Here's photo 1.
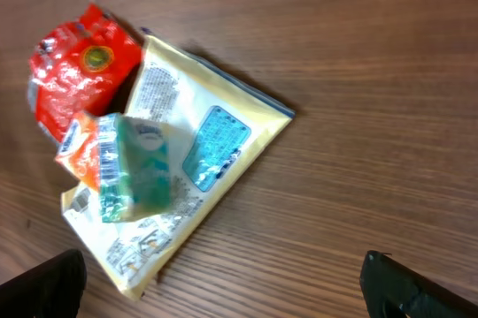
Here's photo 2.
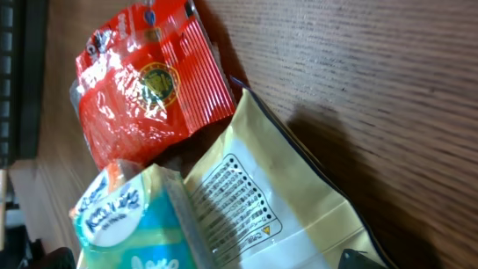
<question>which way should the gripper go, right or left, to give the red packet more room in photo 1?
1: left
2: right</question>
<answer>2: right</answer>
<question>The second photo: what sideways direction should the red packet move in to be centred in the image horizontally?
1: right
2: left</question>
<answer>1: right</answer>
